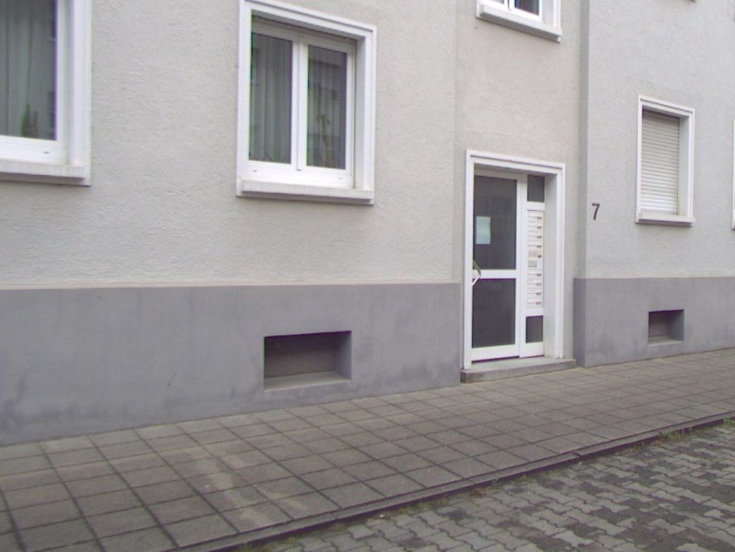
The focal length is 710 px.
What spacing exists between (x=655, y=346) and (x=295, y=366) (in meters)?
5.00

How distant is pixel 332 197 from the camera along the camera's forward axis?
21.3 ft

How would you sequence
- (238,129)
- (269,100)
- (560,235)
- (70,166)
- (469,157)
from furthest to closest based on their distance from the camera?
(560,235) > (469,157) > (269,100) > (238,129) > (70,166)

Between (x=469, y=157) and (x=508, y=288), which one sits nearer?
(x=469, y=157)

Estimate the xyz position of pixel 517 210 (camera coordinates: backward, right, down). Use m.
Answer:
(-8.11, 1.76, -0.74)

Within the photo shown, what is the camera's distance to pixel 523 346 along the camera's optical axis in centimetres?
819

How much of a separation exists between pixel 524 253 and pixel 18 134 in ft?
16.8

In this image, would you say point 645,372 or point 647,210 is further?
point 647,210

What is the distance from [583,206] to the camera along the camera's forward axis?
8.34m

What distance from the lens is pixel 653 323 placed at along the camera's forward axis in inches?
364

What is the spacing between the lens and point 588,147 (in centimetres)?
825

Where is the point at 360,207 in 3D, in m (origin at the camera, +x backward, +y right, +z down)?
(-6.64, -0.05, -0.61)

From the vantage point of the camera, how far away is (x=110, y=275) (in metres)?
5.56

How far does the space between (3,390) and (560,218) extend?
5.77 metres

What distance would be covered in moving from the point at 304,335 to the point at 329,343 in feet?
0.85

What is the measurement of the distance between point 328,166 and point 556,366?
3447mm

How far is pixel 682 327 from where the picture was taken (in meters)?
9.34

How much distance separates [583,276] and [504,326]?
3.85 ft

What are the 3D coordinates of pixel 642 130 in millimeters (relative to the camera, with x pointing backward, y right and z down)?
(-8748, 3577, -1820)

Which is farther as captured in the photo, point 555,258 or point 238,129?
point 555,258

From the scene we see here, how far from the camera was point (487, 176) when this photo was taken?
791cm

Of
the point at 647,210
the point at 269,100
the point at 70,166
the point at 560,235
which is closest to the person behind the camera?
the point at 70,166

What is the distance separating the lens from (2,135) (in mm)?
5374
